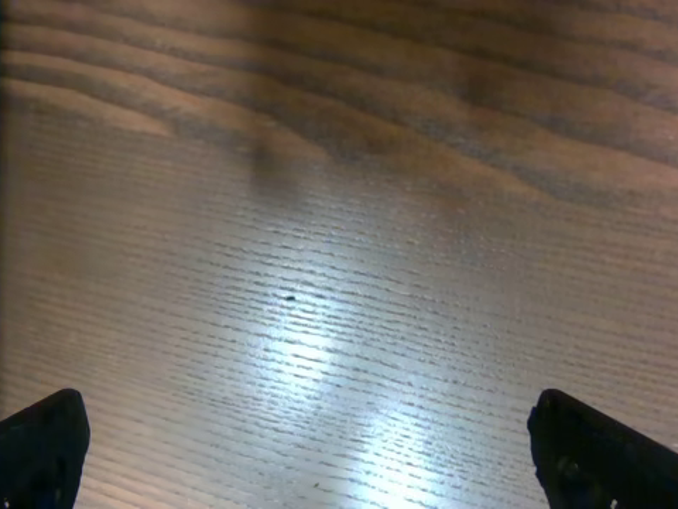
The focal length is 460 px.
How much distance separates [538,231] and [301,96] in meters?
0.10

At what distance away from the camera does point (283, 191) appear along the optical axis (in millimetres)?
171

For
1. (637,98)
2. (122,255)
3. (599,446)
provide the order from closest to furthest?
(599,446), (637,98), (122,255)

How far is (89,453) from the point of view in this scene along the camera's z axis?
0.20m

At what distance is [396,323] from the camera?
0.592ft

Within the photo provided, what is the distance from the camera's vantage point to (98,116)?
16.8 cm

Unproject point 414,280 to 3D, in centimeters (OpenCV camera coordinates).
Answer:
(2.8, 1.0, 17.6)

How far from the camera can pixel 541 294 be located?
0.17 m

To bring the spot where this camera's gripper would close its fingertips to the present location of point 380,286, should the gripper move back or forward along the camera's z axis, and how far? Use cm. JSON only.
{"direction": "forward", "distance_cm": 8.2}

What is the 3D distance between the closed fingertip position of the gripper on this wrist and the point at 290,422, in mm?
106

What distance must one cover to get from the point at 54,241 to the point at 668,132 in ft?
0.76

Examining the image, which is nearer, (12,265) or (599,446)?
(599,446)

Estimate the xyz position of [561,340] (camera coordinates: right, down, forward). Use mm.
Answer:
(83, 32, 178)

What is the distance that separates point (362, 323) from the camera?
0.18m

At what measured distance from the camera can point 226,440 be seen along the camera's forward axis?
19.8cm

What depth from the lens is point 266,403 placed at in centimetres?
19.2

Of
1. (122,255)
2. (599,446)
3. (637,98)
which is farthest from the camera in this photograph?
(122,255)

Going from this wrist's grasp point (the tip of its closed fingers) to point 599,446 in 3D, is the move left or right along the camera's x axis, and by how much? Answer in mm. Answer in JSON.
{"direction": "right", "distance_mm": 49}

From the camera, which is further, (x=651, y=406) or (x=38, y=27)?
(x=651, y=406)

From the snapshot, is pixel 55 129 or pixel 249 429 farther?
pixel 249 429

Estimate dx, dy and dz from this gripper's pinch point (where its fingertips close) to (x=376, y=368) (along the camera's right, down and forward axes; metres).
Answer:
(0.023, 0.012, 0.090)

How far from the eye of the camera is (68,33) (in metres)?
0.16

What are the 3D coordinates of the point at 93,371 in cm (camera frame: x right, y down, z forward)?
(-10.8, 5.2, 19.4)

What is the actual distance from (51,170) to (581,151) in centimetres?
19.7

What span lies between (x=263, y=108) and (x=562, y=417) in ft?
0.43

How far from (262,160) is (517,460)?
0.16 metres

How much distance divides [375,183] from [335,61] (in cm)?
4.4
